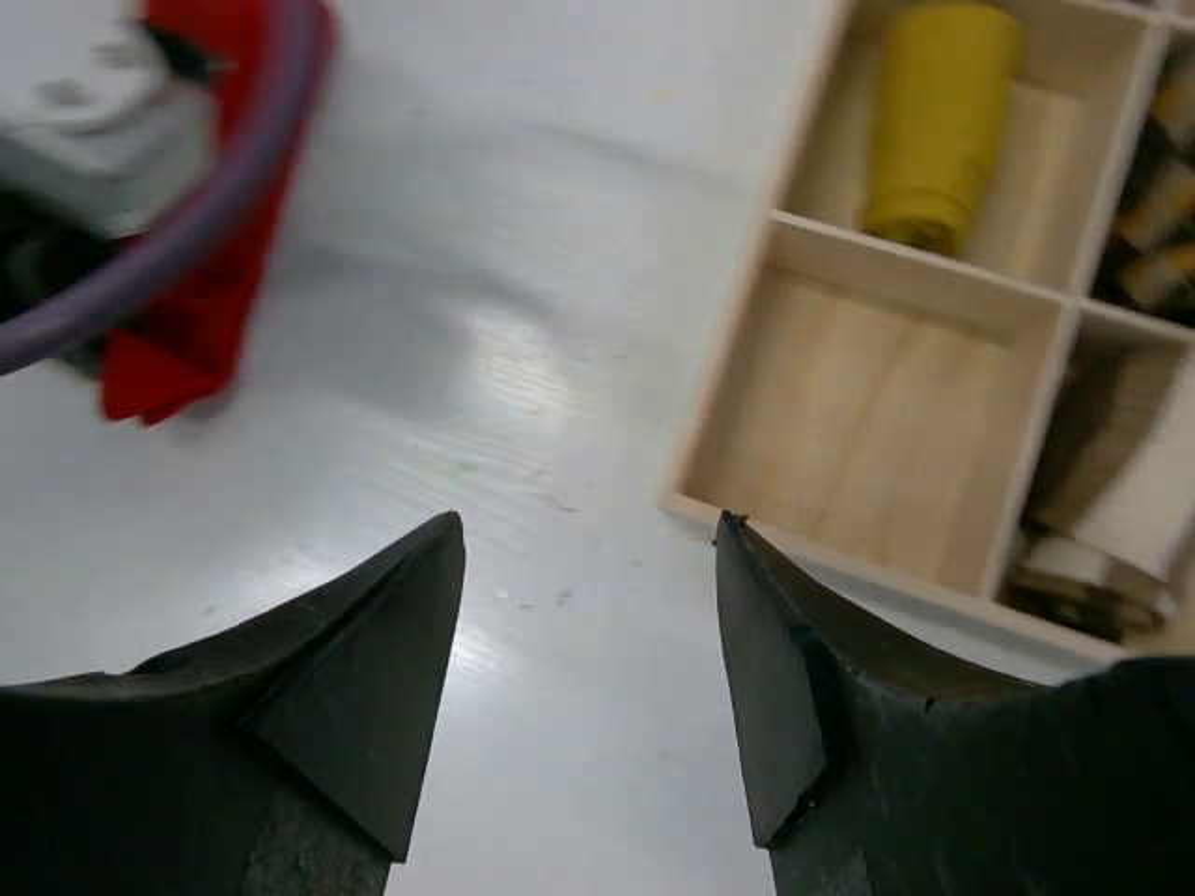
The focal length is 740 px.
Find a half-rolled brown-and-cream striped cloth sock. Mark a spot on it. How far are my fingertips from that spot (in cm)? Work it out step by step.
Where the fingertips would meet: pixel (586, 535), depth ≈ 14.9 cm
Half-rolled brown-and-cream striped cloth sock: pixel (1106, 568), depth ≈ 23.3 cm
Forward = object depth − fingertip depth = 23.3 − 14.9 = 8.4 cm
Right of the fingertips ≈ 16.4 cm
Down from the fingertips ≈ 2.1 cm
Total distance = √(forward² + right² + down²) = √(8.4² + 16.4² + 2.1²) = 18.5 cm
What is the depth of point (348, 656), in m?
0.087
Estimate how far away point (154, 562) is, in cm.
31.8
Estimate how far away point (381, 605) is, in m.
0.099
